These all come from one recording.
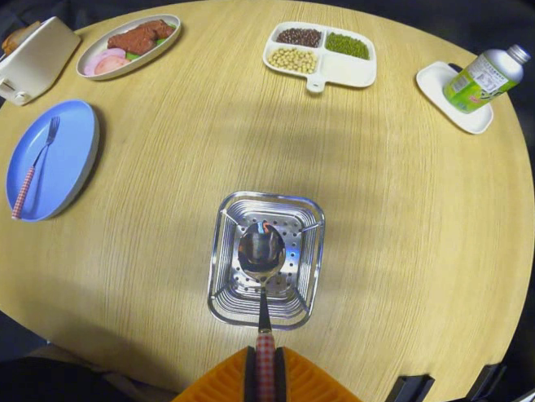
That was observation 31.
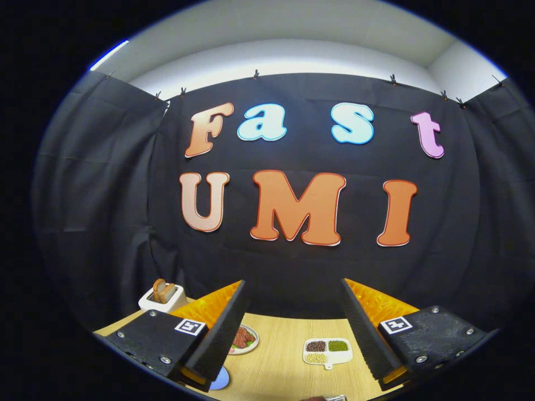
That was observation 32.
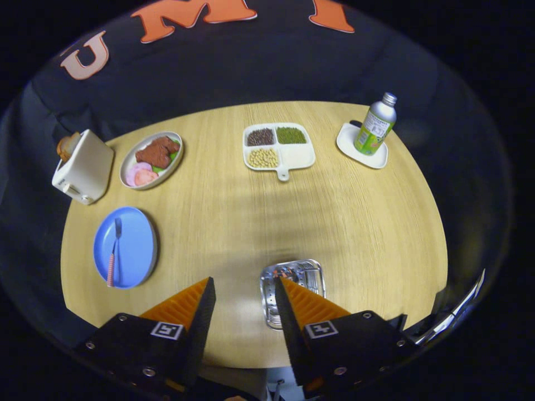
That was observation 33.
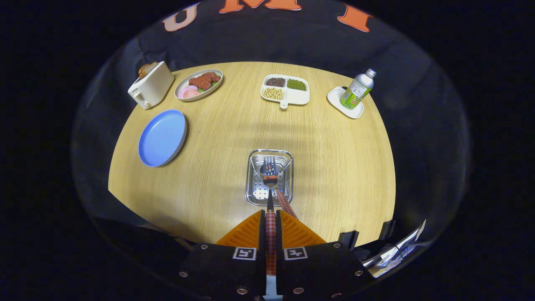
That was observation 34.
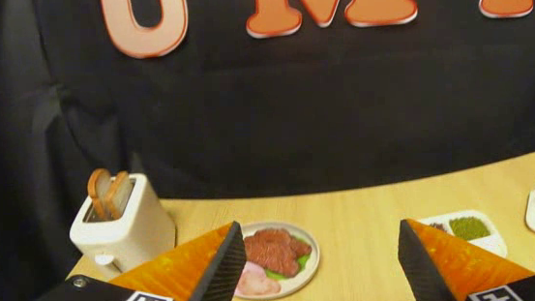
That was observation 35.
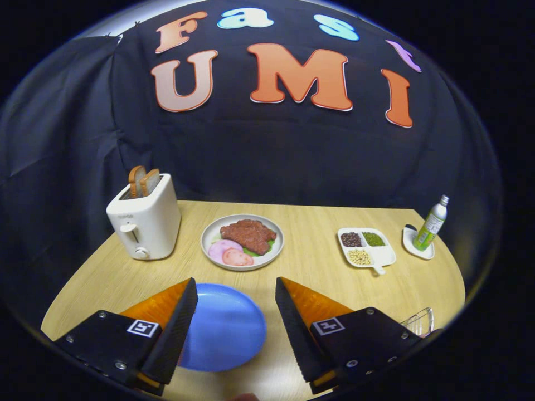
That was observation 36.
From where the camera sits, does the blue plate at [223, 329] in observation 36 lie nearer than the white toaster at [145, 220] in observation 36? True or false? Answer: true
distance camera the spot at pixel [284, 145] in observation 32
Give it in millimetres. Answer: 689
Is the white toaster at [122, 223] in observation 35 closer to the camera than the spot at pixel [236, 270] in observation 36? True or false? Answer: false
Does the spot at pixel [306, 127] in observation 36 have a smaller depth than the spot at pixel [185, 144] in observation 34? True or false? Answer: false
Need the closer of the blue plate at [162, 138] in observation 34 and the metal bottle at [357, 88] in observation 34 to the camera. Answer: metal bottle
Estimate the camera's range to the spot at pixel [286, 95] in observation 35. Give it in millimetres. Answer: 671
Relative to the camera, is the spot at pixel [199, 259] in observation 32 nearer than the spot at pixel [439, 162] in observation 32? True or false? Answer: false
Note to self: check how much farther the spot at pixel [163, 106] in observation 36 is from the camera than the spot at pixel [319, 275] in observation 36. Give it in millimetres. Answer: 202
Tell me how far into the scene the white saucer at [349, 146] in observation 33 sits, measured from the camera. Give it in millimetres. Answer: 380
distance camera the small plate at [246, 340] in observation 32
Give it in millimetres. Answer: 413
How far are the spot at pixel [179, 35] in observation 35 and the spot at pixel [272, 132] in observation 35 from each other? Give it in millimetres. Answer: 331
